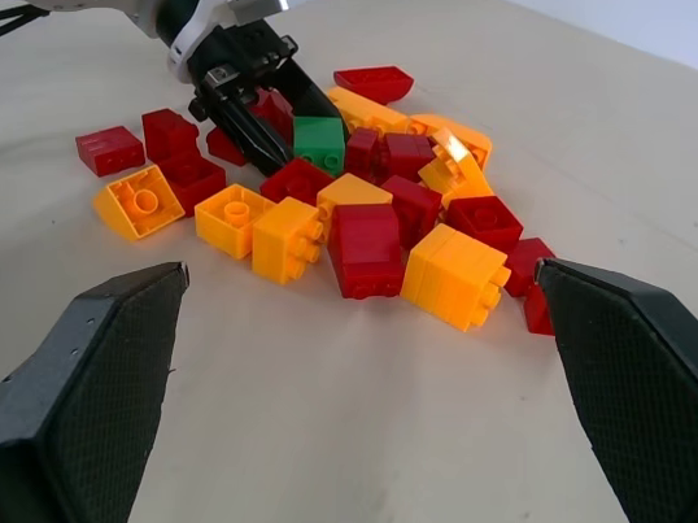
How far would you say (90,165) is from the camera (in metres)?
0.30

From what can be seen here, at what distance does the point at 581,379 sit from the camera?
8.7 cm

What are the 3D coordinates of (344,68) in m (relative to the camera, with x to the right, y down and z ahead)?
(-0.004, -0.184, 0.483)

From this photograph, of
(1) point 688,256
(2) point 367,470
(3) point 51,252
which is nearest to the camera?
(2) point 367,470

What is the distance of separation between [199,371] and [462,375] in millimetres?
112

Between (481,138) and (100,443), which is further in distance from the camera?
(481,138)

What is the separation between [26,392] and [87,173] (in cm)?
28.1

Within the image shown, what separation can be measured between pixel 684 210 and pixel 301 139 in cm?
26.6

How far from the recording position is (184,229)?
275 mm

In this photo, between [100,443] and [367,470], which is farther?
[367,470]

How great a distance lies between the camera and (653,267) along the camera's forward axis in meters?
0.30

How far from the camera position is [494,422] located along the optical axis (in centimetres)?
21.0

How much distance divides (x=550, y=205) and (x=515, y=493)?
0.21 meters

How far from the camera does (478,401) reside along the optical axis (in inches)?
8.53

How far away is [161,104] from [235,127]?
0.365ft

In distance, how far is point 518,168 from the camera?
37.5 centimetres

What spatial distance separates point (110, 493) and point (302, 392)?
0.473 feet

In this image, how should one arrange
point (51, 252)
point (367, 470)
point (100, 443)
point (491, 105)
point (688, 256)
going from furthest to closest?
point (491, 105) → point (688, 256) → point (51, 252) → point (367, 470) → point (100, 443)

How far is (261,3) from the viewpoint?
269mm

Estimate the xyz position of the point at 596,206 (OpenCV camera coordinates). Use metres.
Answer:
(0.167, -0.037, 0.346)

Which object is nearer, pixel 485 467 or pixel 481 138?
pixel 485 467

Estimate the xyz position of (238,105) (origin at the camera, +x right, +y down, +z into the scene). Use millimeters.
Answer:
(-65, -92, 299)

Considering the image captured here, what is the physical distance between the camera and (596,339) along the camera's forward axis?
82mm
